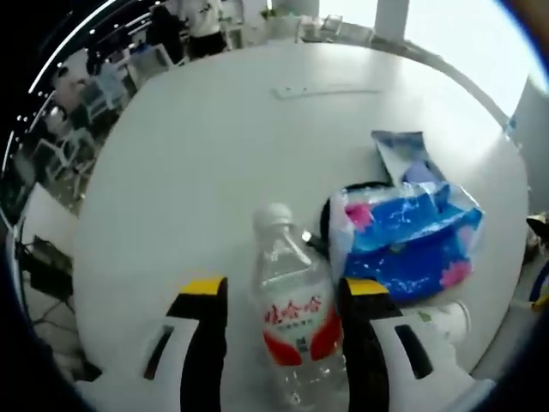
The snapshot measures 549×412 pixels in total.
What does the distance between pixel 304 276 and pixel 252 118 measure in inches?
9.81

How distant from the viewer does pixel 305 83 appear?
334mm

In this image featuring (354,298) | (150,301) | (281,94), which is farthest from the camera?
(281,94)

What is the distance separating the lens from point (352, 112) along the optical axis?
0.895 ft

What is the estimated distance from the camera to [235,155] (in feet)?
0.724

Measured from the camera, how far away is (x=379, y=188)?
0.161 m

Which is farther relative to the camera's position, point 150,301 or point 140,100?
point 140,100

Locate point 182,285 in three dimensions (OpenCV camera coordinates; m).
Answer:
(-0.093, 0.079, 0.140)

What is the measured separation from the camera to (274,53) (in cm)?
50.1

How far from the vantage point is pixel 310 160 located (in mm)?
212

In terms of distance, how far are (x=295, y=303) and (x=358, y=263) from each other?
0.045m

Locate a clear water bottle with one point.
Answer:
(294, 318)

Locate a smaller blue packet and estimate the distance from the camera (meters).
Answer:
(401, 154), 0.204 meters

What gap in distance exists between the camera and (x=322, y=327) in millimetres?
84

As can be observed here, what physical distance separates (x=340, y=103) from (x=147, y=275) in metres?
0.388

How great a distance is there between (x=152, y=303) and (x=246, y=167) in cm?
18.7

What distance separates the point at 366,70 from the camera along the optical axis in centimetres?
41.9

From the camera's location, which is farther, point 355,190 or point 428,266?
point 355,190

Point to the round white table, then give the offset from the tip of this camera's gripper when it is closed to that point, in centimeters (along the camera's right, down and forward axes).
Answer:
(214, 171), offset (-7.8, -8.7, 8.4)

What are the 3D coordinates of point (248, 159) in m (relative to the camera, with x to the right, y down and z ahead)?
(-0.040, -0.051, 0.216)

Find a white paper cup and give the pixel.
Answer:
(446, 319)
